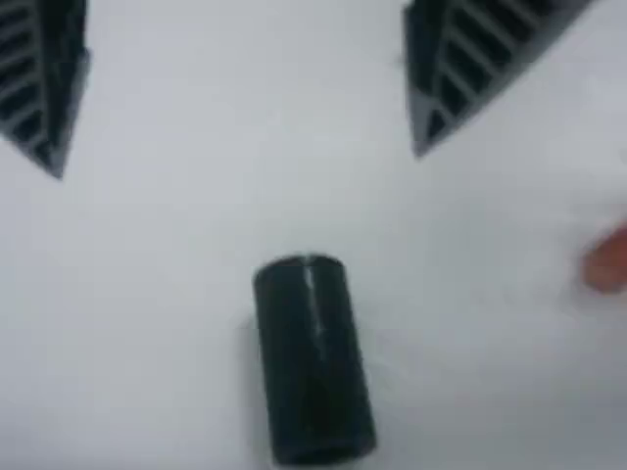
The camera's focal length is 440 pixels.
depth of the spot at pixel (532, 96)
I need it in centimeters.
about 16.0 centimeters

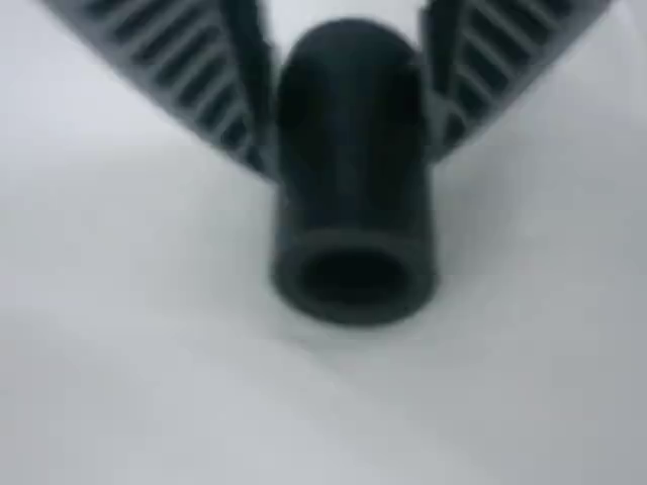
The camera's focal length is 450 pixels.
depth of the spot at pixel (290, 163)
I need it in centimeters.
about 9.1 centimeters

